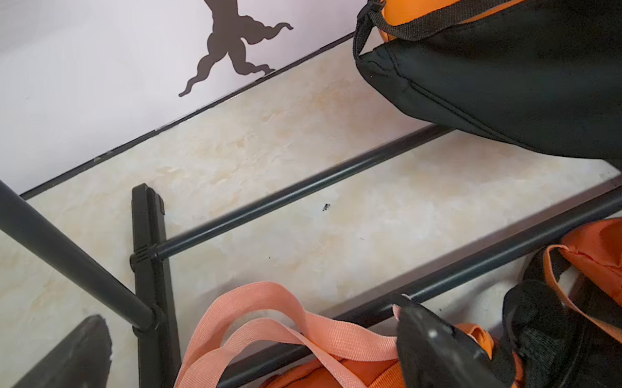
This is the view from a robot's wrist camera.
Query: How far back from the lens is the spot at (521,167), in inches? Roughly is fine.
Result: 19 inches
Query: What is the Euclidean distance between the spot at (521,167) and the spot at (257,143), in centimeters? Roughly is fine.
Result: 35 centimeters
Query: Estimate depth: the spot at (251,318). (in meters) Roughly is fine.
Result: 0.38 meters
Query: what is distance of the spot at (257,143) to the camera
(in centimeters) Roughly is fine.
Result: 55 centimeters
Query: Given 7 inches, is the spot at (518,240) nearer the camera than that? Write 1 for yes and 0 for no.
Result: 0
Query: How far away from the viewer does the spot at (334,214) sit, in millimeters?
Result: 462 millimeters
